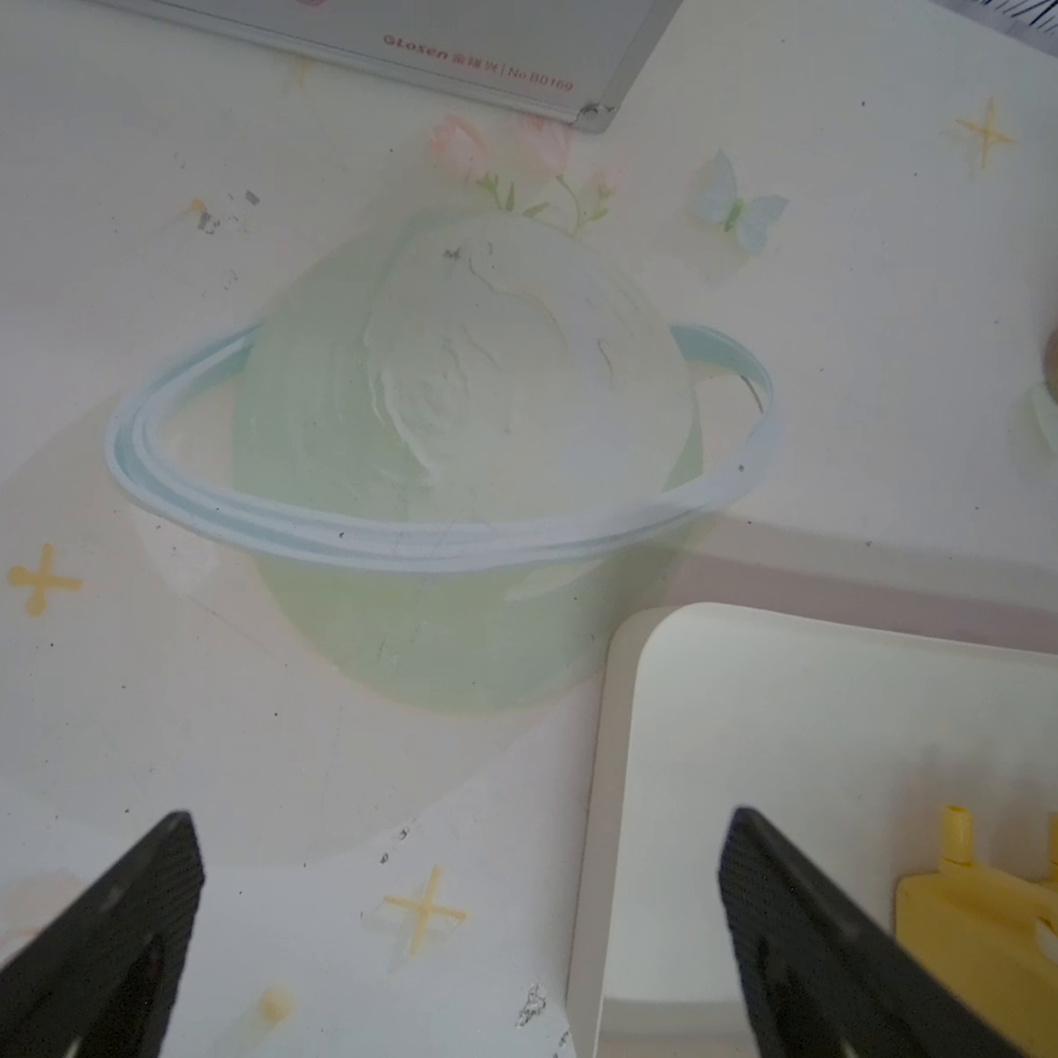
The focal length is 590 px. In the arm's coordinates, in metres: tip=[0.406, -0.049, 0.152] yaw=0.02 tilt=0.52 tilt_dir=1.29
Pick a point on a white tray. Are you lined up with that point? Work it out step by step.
White tray: pixel (830, 725)
Where the gripper would land: (409, 658)
Gap right in the picture: about 0.188 m
Gap up in the picture: about -0.036 m
Picture right, in the arm's axes = (cos(yaw), sin(yaw)) = (cos(0.02), sin(0.02)) = (1.000, 0.020)
Picture up, in the arm's axes = (-sin(yaw), cos(yaw)) = (-0.020, 1.000)
Move = gap right * picture right + gap up * picture up = 0.188 * (1.000, 0.020) + (-0.036) * (-0.020, 1.000) = (0.189, -0.032) m
Target = tip + move = (0.406, -0.049) + (0.189, -0.032) = (0.595, -0.081) m
Length of the move = sqrt(0.189^2 + (-0.032)^2) = 0.192 m
Lined up (within 0.02 m)? 0.192 >= 0.02, so no
